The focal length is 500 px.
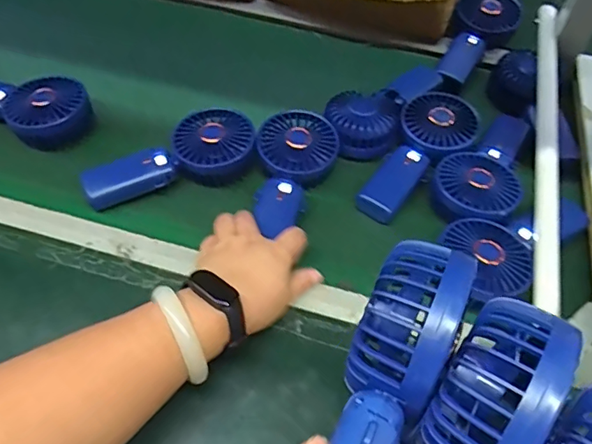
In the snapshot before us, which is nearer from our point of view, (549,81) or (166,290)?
(166,290)

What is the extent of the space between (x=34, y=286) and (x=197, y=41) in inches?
18.74

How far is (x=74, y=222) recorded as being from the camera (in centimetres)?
50.4

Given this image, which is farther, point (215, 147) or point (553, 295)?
point (215, 147)

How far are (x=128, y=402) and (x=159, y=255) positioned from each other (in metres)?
0.188

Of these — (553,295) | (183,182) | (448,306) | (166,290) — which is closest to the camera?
(448,306)

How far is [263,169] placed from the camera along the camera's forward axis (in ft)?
1.825

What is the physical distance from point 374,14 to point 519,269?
1.249ft

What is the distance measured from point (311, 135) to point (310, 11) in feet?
0.825

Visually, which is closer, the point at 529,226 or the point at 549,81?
the point at 529,226

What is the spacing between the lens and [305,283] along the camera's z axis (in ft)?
1.532

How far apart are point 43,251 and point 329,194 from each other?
30.5 cm

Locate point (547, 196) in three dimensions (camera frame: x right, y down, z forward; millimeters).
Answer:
(250, -25, 500)

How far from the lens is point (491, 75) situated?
2.160 ft

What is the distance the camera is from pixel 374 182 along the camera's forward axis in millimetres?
529

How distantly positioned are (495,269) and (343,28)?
0.382m

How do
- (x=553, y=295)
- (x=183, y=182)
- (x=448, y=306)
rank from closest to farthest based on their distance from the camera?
(x=448, y=306) → (x=553, y=295) → (x=183, y=182)

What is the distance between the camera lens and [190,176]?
53.9 centimetres

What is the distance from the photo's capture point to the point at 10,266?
0.465 m

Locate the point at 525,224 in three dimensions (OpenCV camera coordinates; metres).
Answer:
(0.231, 0.002, 0.507)

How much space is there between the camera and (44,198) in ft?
1.963

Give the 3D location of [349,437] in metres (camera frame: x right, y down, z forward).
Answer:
(0.021, 0.086, 0.201)

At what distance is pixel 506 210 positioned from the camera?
1.633ft
